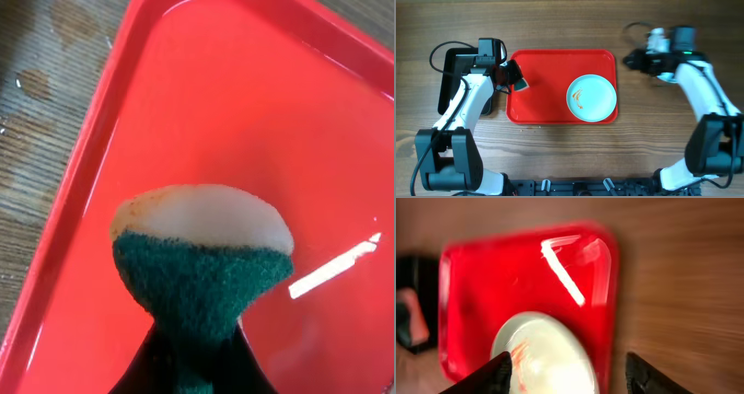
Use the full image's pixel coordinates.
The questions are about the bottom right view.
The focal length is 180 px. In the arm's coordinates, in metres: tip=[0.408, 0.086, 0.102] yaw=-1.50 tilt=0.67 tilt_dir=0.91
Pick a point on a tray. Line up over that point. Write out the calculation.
Tray: pixel (494, 280)
Where the gripper would land: (622, 327)
Gap right in the image ≈ -0.224 m
Gap up in the image ≈ 0.062 m
Image right, in the arm's axes = (cos(yaw), sin(yaw)) = (cos(-1.50), sin(-1.50)) = (0.071, -0.997)
Image up, in the arm's axes = (-sin(yaw), cos(yaw)) = (0.997, 0.071)
Move = gap right * image right + gap up * image up = -0.224 * (0.071, -0.997) + 0.062 * (0.997, 0.071) = (0.046, 0.228) m
Goal = tip + move = (0.408, 0.086) + (0.046, 0.228) = (0.454, 0.314) m
Length of the move = sqrt(0.046^2 + 0.228^2) = 0.233 m
Lined up already (within 0.02 m)? 0.233 >= 0.02, so no
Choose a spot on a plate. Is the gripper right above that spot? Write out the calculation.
Plate: pixel (543, 356)
Where the gripper would land: (622, 327)
Gap right in the image ≈ -0.111 m
Gap up in the image ≈ -0.051 m
Image right, in the arm's axes = (cos(yaw), sin(yaw)) = (cos(-1.50), sin(-1.50)) = (0.071, -0.997)
Image up, in the arm's axes = (-sin(yaw), cos(yaw)) = (0.997, 0.071)
Move = gap right * image right + gap up * image up = -0.111 * (0.071, -0.997) + (-0.051) * (0.997, 0.071) = (-0.059, 0.107) m
Goal = tip + move = (0.408, 0.086) + (-0.059, 0.107) = (0.349, 0.193) m
Length of the move = sqrt((-0.059)^2 + 0.107^2) = 0.122 m
Lined up (within 0.02 m)? 0.122 >= 0.02, so no
